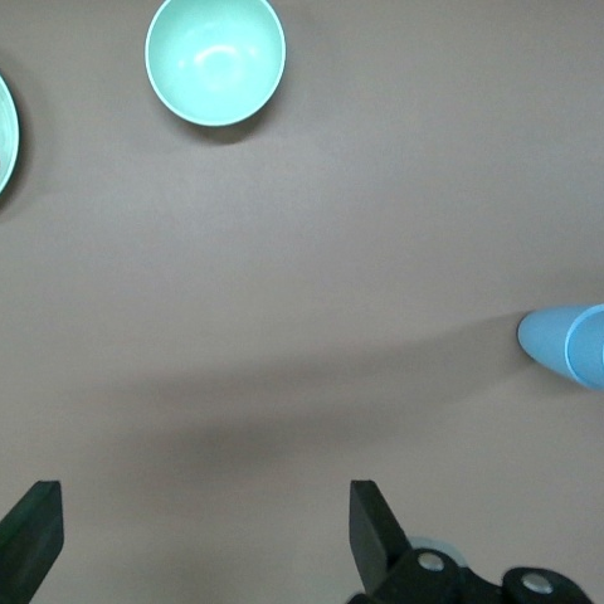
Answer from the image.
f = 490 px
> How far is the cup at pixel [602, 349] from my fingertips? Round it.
39 cm
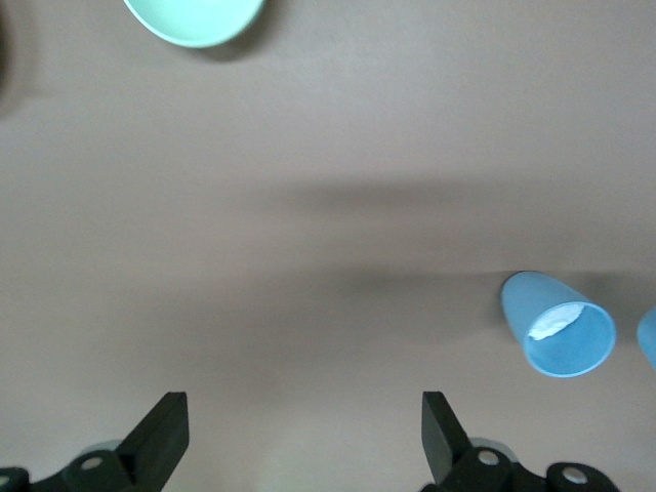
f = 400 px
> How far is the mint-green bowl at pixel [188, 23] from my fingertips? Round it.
36 cm
